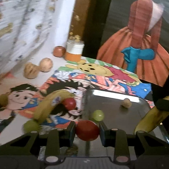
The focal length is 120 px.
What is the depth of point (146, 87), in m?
0.413
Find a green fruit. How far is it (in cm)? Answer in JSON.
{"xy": [98, 115], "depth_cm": 25.9}
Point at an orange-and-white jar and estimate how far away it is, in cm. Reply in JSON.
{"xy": [74, 51], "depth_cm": 53.6}
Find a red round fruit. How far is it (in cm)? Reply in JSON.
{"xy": [87, 132], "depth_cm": 13.4}
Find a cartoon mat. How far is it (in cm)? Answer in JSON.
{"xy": [10, 106], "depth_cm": 23.7}
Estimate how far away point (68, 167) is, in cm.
5.2
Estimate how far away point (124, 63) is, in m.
0.827
